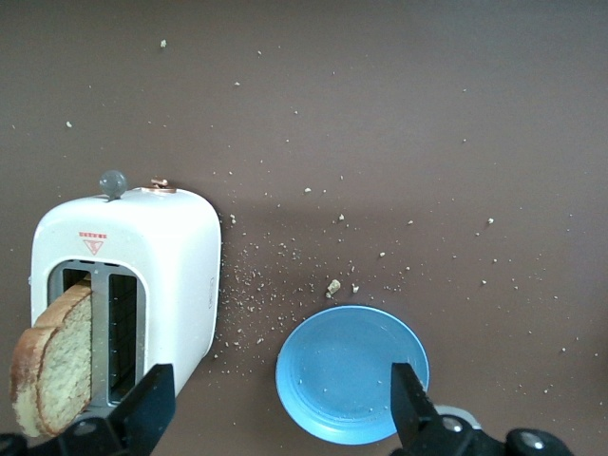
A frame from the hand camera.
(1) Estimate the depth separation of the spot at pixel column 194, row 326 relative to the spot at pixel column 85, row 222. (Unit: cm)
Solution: 8.5
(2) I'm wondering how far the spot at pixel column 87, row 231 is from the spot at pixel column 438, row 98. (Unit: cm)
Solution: 39.3
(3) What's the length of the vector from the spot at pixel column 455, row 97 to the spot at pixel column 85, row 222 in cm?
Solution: 41.0
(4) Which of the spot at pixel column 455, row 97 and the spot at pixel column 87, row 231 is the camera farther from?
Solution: spot at pixel column 455, row 97
